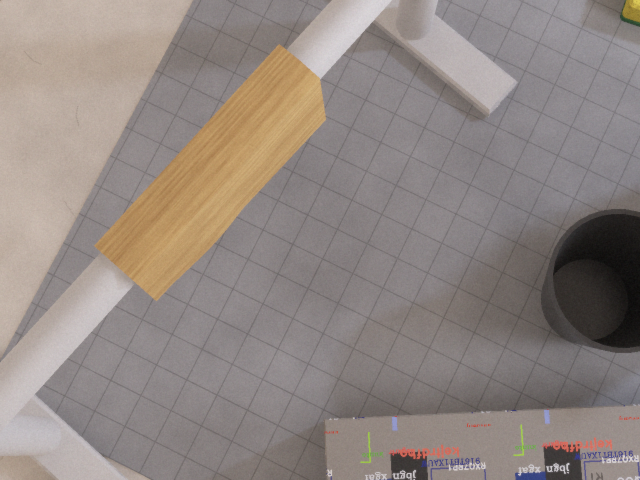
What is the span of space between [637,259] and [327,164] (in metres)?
0.213

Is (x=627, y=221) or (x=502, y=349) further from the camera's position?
(x=502, y=349)

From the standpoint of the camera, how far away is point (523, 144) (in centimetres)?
81.6

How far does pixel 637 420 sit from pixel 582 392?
0.203ft

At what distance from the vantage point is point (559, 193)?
81.0 cm

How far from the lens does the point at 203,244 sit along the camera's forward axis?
67.0 cm

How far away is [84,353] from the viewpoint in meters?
0.793

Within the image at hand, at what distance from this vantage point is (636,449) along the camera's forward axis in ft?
2.385

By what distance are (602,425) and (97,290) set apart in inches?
12.62

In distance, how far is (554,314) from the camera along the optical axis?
0.720 metres

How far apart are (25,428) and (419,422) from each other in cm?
23.3

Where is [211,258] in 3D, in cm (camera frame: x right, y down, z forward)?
(-7.3, 1.2, 80.3)

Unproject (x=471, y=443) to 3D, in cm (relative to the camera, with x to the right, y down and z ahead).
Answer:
(9.2, 12.3, 72.8)

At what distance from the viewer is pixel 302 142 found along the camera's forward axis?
2.270 ft

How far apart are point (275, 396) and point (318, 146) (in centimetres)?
17.1

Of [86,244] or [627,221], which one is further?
[86,244]

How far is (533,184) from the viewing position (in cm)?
81.1

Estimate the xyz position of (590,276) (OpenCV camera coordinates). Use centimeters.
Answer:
(17.9, 2.4, 79.6)

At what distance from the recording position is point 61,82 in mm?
826

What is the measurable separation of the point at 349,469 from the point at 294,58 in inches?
10.02

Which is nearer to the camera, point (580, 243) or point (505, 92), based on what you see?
point (580, 243)
